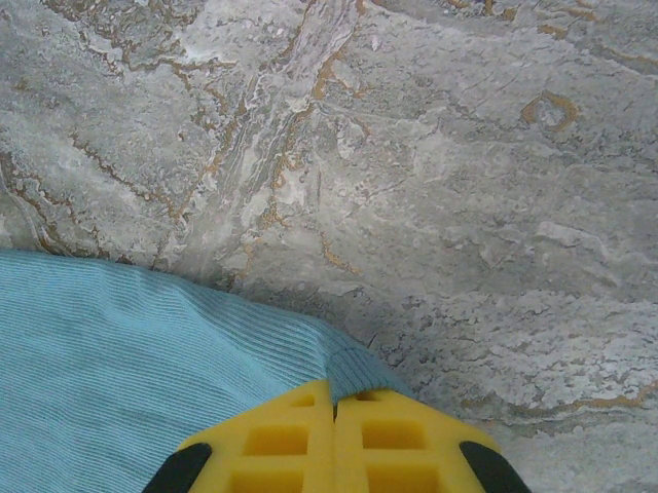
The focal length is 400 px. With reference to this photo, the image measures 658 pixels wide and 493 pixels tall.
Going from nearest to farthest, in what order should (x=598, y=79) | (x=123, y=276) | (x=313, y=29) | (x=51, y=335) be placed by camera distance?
(x=598, y=79), (x=313, y=29), (x=123, y=276), (x=51, y=335)

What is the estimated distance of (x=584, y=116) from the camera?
0.12 metres

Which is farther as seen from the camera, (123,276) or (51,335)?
(51,335)

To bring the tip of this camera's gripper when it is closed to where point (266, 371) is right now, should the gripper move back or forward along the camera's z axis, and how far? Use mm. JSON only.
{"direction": "forward", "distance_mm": 43}

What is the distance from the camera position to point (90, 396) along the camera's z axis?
0.18 m

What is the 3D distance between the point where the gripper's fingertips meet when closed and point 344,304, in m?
0.05

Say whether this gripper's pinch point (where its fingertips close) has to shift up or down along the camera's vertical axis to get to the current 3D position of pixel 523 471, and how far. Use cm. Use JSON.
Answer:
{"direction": "down", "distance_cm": 3.4}

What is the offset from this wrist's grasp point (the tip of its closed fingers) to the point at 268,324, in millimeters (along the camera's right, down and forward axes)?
(-23, -9, 47)

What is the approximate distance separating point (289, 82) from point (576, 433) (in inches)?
5.87

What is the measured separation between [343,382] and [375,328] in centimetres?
5.5

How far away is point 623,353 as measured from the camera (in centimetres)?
11.3

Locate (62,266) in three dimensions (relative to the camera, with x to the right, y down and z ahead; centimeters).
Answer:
(-12.2, 0.9, 18.1)

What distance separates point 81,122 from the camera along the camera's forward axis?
0.607ft

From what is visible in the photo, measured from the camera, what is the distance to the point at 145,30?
172mm

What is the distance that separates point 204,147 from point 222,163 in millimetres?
12

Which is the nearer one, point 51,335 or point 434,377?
point 434,377

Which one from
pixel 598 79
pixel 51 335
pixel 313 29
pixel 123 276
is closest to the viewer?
pixel 598 79

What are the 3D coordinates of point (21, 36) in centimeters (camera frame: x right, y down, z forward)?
(-15.5, -10.5, 19.9)

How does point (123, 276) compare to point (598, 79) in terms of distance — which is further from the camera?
point (123, 276)

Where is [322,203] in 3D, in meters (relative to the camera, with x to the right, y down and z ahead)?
(-0.003, -0.016, 0.144)

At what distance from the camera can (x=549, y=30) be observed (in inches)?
4.70

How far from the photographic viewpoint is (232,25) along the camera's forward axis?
0.516 ft

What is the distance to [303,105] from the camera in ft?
0.48

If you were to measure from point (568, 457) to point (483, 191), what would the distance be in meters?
0.08

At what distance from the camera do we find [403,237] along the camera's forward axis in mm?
135

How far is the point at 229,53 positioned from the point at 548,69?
114mm

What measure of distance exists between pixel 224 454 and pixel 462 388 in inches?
3.54
